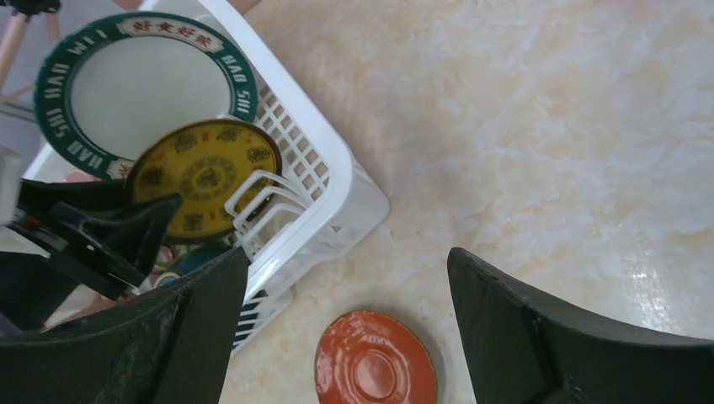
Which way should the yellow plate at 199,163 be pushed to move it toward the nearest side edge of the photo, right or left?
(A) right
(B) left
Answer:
(B) left
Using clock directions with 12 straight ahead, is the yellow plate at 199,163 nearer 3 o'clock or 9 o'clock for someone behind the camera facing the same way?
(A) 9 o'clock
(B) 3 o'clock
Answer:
(A) 9 o'clock
